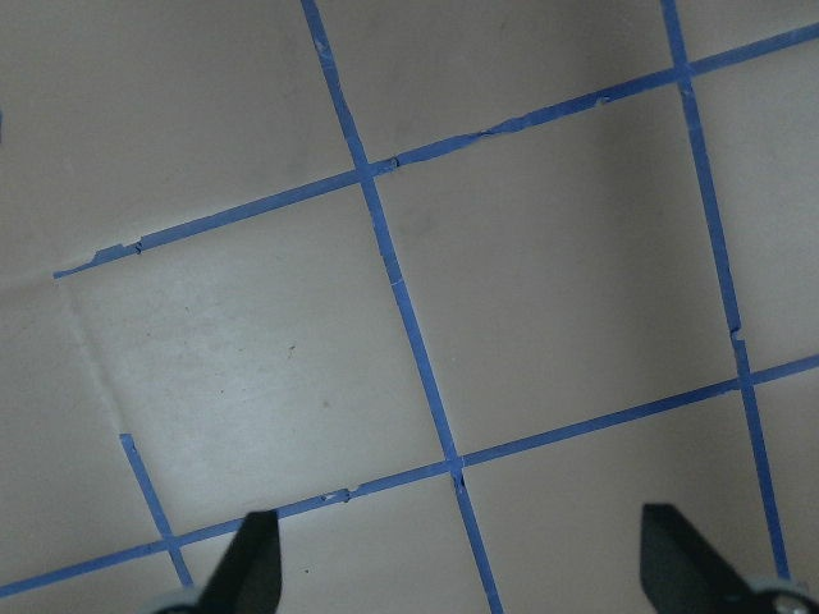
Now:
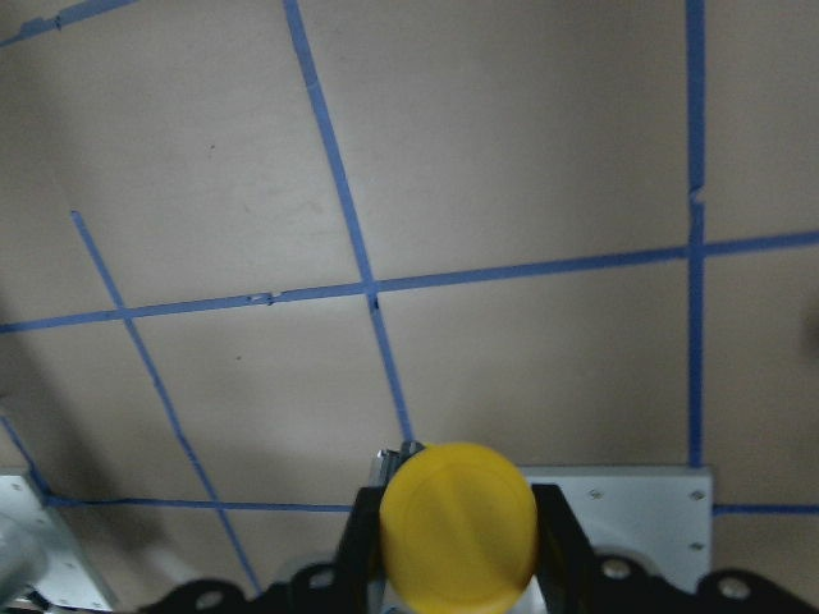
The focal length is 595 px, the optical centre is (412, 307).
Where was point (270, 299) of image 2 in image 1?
[347, 496]
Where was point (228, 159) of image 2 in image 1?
[308, 357]
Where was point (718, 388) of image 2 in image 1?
[788, 504]
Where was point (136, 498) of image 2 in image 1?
out of view
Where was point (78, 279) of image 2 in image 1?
[117, 512]
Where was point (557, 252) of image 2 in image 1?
[629, 401]
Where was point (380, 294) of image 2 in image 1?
[465, 470]
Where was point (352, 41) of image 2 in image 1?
[434, 241]
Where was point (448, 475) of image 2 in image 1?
out of view
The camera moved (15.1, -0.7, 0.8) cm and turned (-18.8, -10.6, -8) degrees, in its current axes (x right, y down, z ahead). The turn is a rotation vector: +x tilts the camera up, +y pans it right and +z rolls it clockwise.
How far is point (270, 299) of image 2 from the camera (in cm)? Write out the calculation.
Same point in image 1: (347, 496)
Lens distortion: small
Without the rotation = (347, 496) rotated by (18.8, 10.6, 8) degrees = (447, 292)
Shift in x = 447 − 270 = 177 px
Pixels from centre = 447 − 412 = 35 px
Depth = (focal length × move right − pixels from centre × move ahead) / shift = (595 × 15.1 − 35 × 0.8) / 177 = (8984.5 − 28) / 177 = 8956.5 / 177 = 50.6 cm
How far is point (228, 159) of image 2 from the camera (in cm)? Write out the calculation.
Same point in image 1: (308, 357)
Lens distortion: small
Without the rotation = (308, 357) rotated by (18.8, 10.6, 8) degrees = (426, 152)
Shift in x = 426 − 228 = 198 px
Pixels from centre = 426 − 412 = 14 px
Depth = (focal length × move right − pixels from centre × move ahead) / shift = (595 × 15.1 − 14 × 0.8) / 198 = (8984.5 − 11.2) / 198 = 8973.3 / 198 = 45.3 cm
